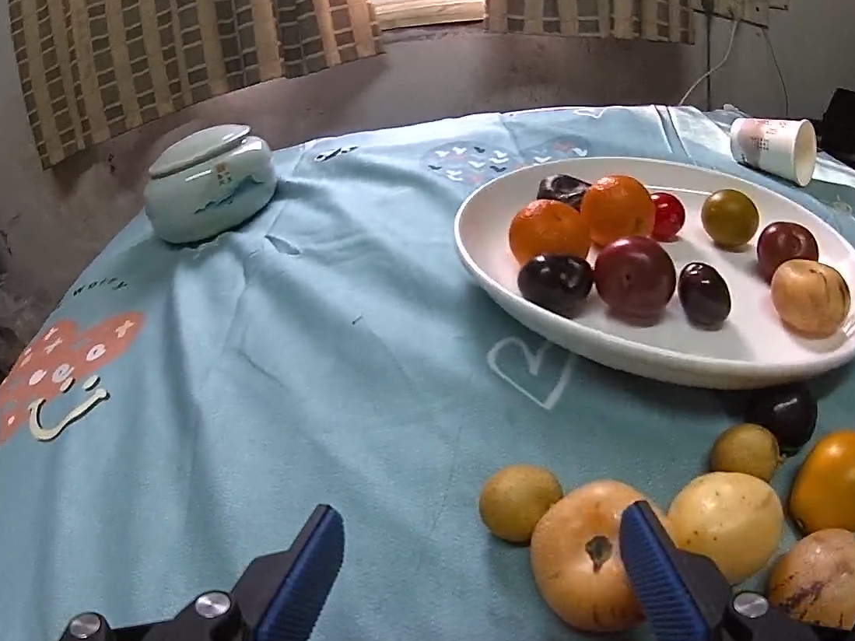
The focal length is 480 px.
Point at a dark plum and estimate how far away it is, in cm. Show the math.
Location: (555, 283)
Opposite edges: (523, 266), (589, 294)
Span in pixels = sqrt((589 - 523)**2 + (294 - 266)**2) = 72 px
Physical span ~ 3.3 cm
Distance from the camera = focal length * physical span / span in pixels = 480 * 3.3 / 72 = 22.0 cm
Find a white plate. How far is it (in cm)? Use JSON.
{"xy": [749, 350], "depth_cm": 20.7}
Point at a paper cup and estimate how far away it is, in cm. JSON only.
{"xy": [775, 146], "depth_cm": 36.7}
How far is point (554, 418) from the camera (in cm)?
19.3
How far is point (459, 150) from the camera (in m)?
0.443
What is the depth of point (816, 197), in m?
0.359
